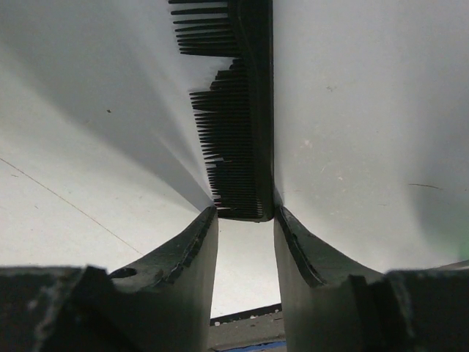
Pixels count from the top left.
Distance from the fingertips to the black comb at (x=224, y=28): 85 millimeters.
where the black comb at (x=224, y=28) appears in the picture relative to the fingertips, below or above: Above.
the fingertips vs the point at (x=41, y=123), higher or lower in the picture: Lower.
